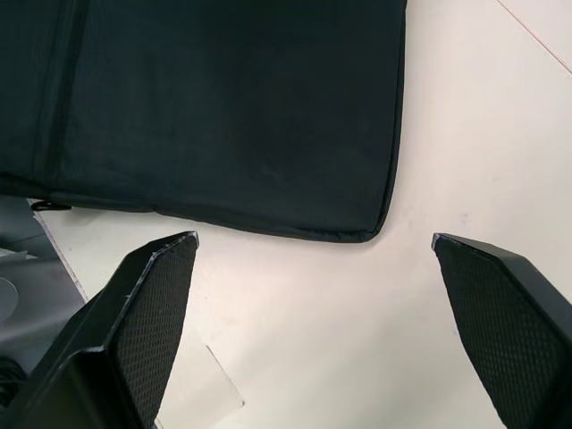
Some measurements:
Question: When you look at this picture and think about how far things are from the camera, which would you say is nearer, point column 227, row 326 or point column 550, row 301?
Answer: Point column 550, row 301.

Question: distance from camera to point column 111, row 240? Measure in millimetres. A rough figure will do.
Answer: 202 mm.

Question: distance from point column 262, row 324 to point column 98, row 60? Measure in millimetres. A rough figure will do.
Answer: 170 mm.

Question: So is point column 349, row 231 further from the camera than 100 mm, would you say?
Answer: Yes.

